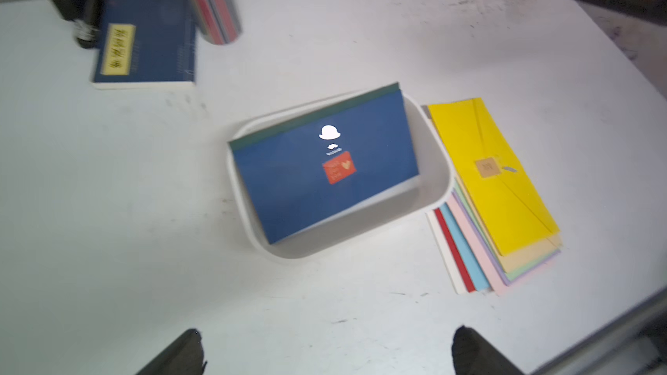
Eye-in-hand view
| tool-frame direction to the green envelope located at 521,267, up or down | down |
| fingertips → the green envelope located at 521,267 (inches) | 13.9 |
